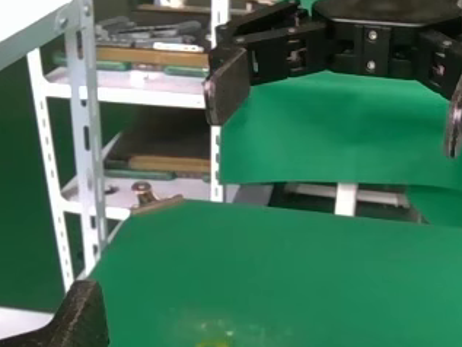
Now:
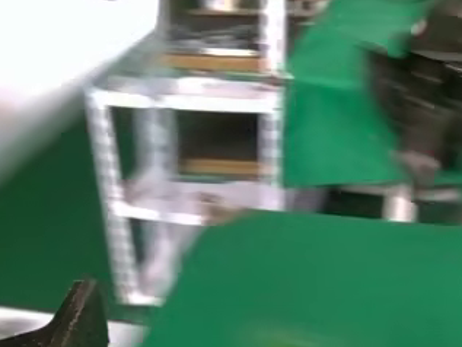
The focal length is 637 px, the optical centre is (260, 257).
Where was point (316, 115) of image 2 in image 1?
[260, 109]
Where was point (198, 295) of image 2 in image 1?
[128, 283]
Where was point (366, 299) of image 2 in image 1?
[301, 290]
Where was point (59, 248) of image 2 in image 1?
out of view
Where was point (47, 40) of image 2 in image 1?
out of view
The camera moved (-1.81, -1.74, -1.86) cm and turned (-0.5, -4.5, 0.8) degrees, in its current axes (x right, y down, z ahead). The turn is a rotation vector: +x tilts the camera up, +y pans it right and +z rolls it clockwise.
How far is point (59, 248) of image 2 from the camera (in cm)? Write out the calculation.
Same point in image 1: out of view, so can't triangulate
Depth ≈ 223.6 cm
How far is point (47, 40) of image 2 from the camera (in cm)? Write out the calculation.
Same point in image 1: out of view, so can't triangulate
Depth ≈ 55.7 cm
